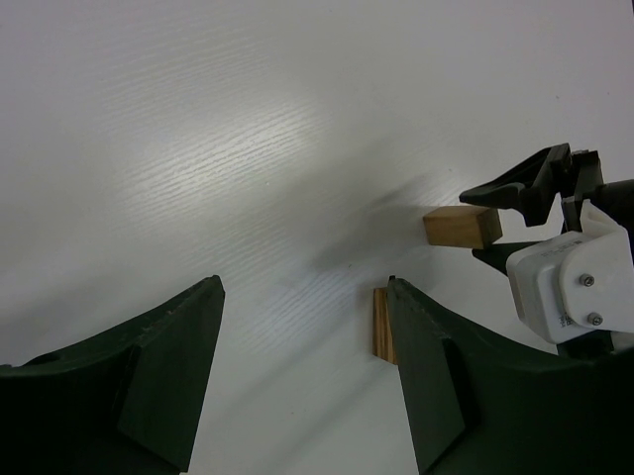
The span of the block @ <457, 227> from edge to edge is 3.5 cm.
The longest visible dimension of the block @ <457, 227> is 6.5 cm.
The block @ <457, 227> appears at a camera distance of 33.4 cm.
